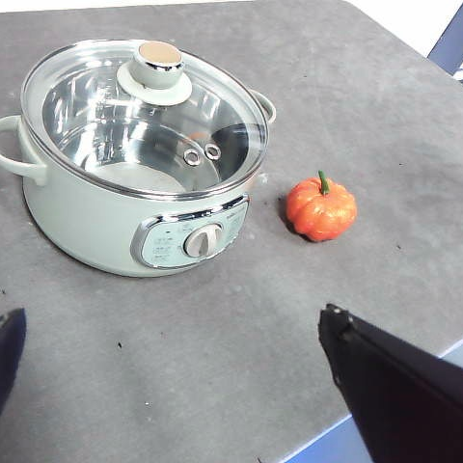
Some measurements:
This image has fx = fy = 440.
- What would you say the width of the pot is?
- 23.3 centimeters.
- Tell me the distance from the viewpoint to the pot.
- 53.2 centimeters.
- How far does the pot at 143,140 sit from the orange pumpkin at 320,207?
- 22.7 centimeters.
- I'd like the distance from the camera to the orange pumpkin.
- 52.0 centimeters.
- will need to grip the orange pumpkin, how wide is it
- 7.8 centimeters.
